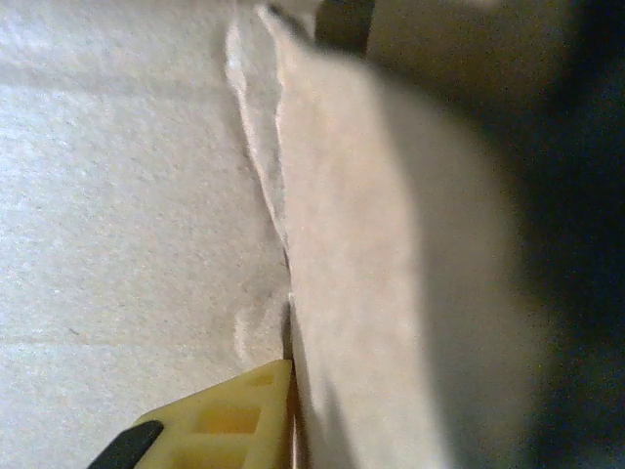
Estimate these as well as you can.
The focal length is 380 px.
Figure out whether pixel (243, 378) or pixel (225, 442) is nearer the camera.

pixel (225, 442)

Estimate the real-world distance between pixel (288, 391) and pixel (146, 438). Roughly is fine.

approx. 1 inch

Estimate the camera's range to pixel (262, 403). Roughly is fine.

approx. 3 inches

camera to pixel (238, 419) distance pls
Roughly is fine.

approx. 3 inches

